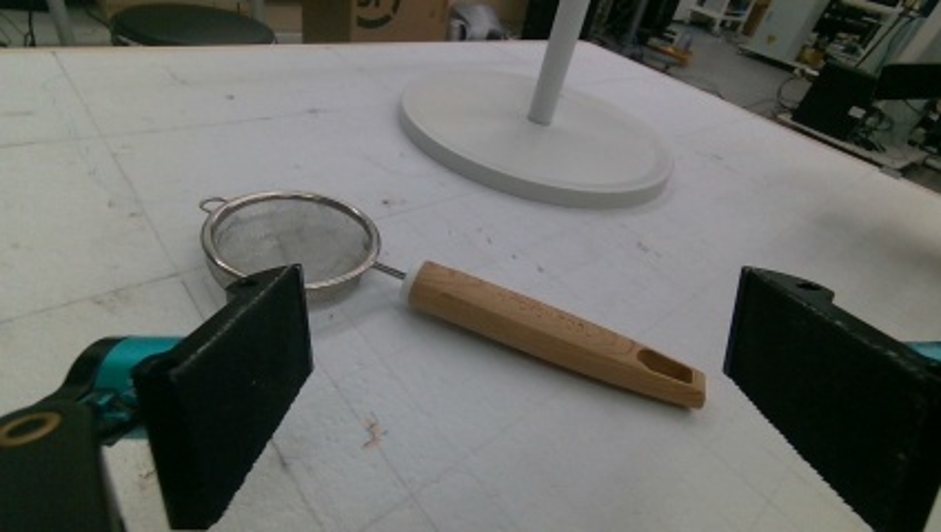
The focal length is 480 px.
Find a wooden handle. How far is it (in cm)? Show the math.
Location: (533, 326)
Endpoints: (412, 279), (705, 395)
Size in pixels = √((705 − 412)² + (395 − 279)²) = 315 px
Actual size ≈ 12.1 cm
Depth = focal length × actual size / size in pixels = 480 × 12.1 / 315 = 18.4 cm
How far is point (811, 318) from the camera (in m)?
0.077
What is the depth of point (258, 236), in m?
0.217
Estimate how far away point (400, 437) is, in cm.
15.7
